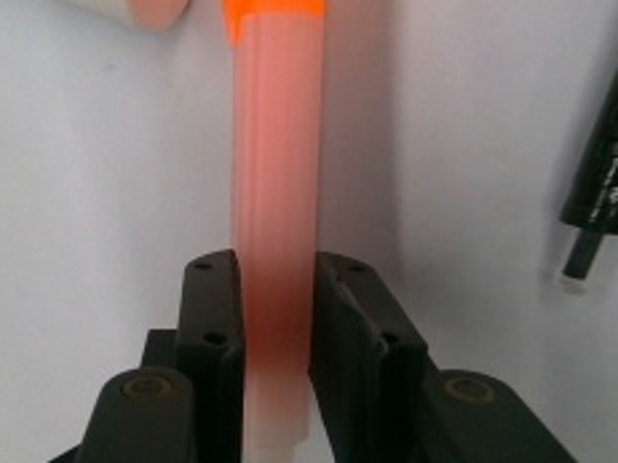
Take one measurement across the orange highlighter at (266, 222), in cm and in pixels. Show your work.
Actual size ~ 1.3 cm
Endpoints: (234, 222), (317, 222)
Size in the image = 317 - 234 = 83 px
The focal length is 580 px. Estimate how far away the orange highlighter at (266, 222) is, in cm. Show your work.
Depth = focal length * actual size / size in the image = 580 * 1.3 / 83 = 9.1 cm
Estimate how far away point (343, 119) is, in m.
0.114
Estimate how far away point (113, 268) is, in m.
0.149
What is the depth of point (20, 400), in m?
0.180
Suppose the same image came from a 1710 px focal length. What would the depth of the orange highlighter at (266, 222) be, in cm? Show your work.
Depth = focal length * actual size / size in the image = 1710 * 1.3 / 83 = 26.8 cm
